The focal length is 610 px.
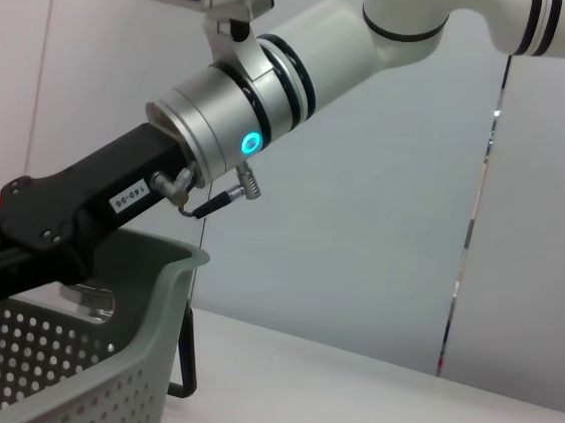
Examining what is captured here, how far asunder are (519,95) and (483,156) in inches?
3.69

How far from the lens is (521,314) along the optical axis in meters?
0.858

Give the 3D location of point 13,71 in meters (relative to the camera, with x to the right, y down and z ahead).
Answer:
(-0.289, -0.151, 0.666)

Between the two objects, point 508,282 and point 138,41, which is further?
point 508,282

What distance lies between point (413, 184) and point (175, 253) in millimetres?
577

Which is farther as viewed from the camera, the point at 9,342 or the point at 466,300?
the point at 466,300

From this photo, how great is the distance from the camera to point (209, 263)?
94.2 centimetres

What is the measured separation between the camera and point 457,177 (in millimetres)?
867

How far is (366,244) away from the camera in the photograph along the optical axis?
0.895m

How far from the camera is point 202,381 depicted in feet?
2.124

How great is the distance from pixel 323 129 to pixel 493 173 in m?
0.246

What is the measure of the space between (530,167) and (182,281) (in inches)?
26.49

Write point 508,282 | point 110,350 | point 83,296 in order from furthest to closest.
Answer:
point 508,282 > point 83,296 > point 110,350

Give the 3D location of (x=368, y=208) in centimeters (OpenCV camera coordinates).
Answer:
(12.5, -0.4, 89.2)

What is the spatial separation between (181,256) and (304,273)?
22.26 inches

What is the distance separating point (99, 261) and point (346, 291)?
563 millimetres

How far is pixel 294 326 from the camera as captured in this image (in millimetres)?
920

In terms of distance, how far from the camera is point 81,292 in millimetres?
529

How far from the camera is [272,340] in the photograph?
2.730 ft

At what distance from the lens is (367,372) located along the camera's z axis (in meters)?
0.778

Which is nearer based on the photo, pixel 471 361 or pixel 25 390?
pixel 25 390

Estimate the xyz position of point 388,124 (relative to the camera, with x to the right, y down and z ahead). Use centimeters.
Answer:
(15.2, -12.6, 88.2)

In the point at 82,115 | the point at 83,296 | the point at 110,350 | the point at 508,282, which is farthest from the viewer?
the point at 508,282
